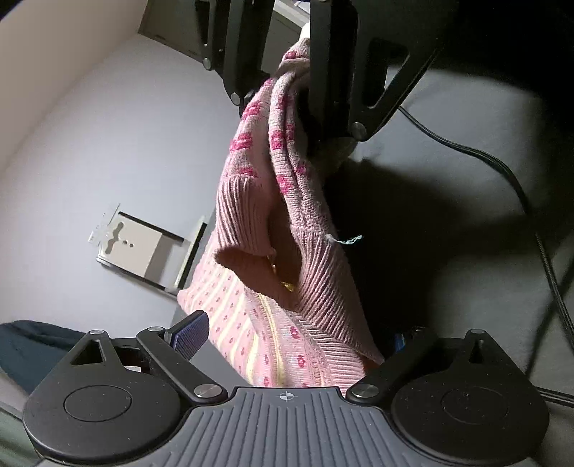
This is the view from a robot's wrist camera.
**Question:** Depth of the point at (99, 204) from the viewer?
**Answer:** 1.47 m or so.

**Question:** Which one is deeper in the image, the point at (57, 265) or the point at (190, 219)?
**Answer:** It would be the point at (190, 219).

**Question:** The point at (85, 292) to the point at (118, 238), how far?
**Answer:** Around 0.41 m.

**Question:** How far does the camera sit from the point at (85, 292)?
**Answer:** Estimated at 1.33 m.

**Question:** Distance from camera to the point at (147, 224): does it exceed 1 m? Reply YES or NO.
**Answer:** YES

